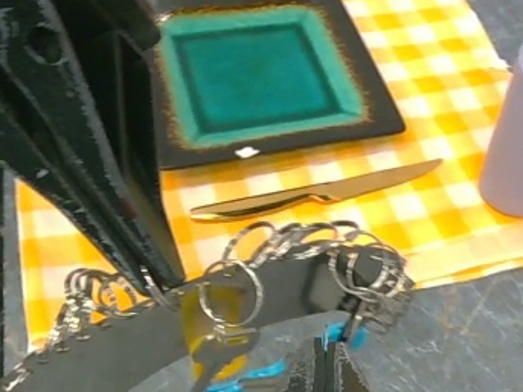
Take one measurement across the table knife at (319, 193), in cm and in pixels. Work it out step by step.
Physical span ≈ 19.7 cm
Edge pixels: (193, 219), (429, 171)
Span in pixels = √((429 - 193)² + (219 - 171)²) = 241 px
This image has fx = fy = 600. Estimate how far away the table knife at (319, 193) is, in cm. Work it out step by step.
Distance = focal length × physical span / span in pixels = 600 × 19.7 / 241 = 49.0 cm
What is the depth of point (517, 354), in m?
0.428
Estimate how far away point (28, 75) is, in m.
0.144
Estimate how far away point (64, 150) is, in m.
0.159
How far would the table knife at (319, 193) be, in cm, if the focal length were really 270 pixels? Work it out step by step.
Distance = focal length × physical span / span in pixels = 270 × 19.7 / 241 = 22.1 cm
